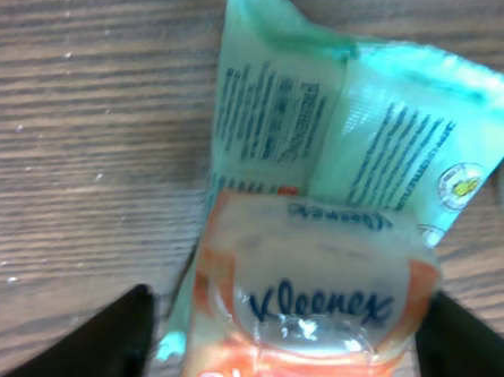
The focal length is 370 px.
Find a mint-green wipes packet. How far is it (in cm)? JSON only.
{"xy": [366, 121], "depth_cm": 8.9}
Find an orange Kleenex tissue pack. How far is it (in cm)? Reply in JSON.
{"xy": [316, 284], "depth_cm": 7.3}
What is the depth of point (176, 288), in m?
0.136
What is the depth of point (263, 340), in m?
0.071
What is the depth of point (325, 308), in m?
0.072
